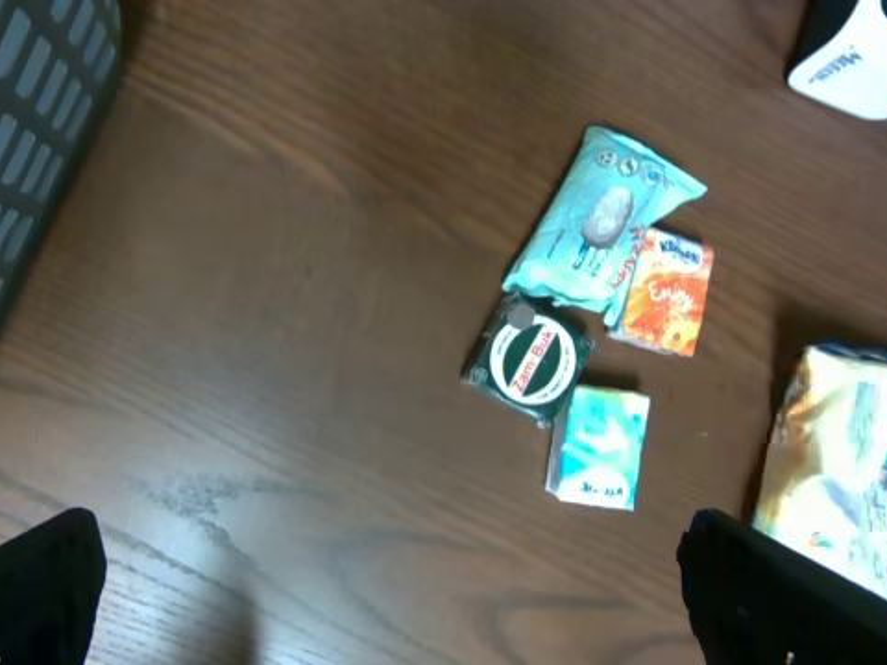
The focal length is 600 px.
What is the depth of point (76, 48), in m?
0.280
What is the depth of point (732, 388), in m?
0.420
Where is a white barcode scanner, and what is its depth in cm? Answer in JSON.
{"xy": [886, 48], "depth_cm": 37.6}
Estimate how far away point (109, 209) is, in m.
0.369
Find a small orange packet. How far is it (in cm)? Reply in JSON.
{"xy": [660, 324], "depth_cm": 38.0}
